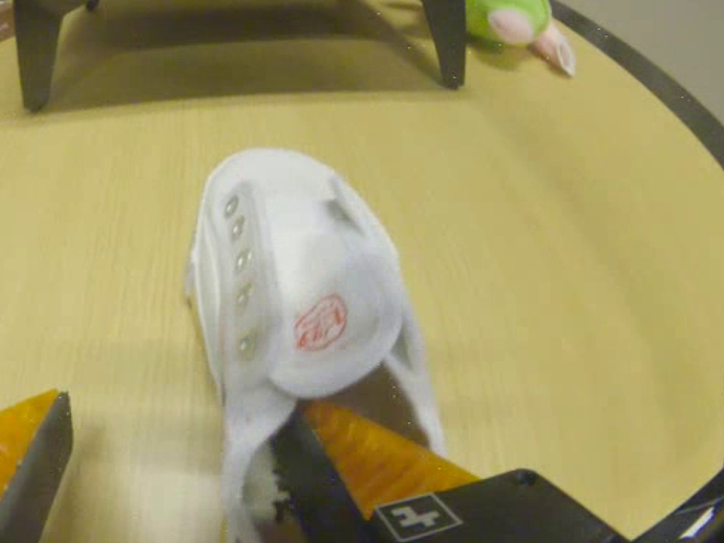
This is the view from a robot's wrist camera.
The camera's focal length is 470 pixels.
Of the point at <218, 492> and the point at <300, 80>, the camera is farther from the point at <300, 80>.
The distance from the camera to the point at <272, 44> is 39.0 cm.
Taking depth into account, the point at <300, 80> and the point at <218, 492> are 33.6 cm apart.
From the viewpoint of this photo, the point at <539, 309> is 24.1 cm away.
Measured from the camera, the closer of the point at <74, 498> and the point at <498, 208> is the point at <74, 498>.
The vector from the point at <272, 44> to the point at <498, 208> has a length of 27.8 cm.
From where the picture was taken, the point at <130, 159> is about 25.3 cm away.
